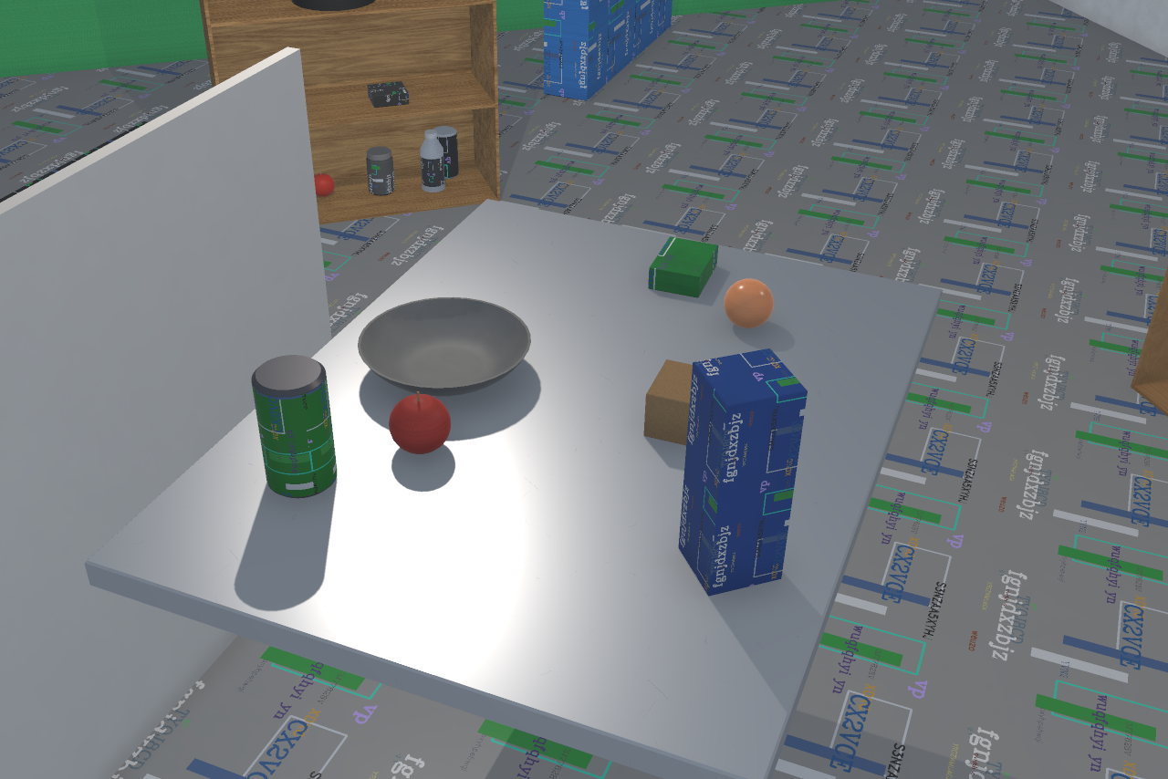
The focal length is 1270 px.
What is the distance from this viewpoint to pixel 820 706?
183.4 centimetres

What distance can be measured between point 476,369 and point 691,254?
0.332 meters

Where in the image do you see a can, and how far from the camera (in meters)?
(295, 425), 1.137 meters

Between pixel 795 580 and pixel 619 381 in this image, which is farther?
pixel 619 381

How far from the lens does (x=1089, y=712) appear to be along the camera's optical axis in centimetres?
183.3

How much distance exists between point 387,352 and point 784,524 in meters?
0.512

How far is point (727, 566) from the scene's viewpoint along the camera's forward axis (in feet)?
3.525

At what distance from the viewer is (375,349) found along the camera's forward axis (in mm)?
1364

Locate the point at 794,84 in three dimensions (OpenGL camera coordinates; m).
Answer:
(0.649, 0.942, -3.922)

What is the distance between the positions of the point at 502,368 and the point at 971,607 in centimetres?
102.6

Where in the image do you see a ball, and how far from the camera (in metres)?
[748,303], 1.419 metres

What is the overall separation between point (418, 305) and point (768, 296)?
393mm

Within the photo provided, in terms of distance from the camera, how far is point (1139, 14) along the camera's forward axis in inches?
168.39

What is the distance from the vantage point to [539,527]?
115.9cm

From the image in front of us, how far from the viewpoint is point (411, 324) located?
1.411 meters

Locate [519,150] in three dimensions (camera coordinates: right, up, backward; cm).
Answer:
(-17.6, 65.4, -346.8)

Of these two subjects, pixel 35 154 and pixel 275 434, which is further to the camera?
pixel 35 154

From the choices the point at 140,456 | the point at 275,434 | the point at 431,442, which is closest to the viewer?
the point at 275,434

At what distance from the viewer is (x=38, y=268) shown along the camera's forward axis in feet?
4.496
